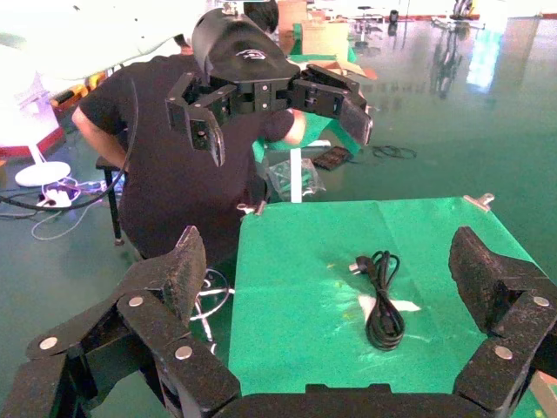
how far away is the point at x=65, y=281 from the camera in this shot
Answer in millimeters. 1745 millimeters
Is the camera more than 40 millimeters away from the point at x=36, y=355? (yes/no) yes
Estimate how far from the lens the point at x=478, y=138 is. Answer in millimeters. 2518 millimeters
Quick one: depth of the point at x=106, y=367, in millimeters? 95 millimeters
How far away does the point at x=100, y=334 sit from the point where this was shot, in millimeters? 96 millimeters
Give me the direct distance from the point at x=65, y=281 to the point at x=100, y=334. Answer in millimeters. 1903 millimeters
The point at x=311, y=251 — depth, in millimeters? 777 millimeters
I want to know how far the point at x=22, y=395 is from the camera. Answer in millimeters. 76 millimeters
